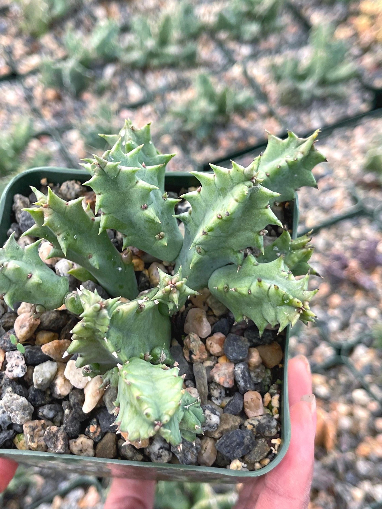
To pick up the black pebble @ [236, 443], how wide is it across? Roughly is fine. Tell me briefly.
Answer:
The black pebble @ [236, 443]: about 1 centimeter.
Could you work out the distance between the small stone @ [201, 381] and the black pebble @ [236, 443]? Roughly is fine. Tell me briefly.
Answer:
2 centimeters
